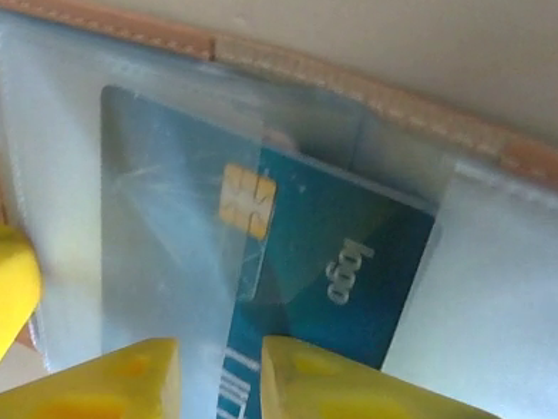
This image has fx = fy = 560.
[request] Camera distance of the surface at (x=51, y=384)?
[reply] I'd say 7.3 cm.
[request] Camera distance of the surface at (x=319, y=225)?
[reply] I'd say 8.2 cm.
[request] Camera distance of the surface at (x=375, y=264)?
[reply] I'd say 8.2 cm.
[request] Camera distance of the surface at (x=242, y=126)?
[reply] I'd say 8.1 cm.
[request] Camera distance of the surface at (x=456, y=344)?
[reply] I'd say 8.8 cm.
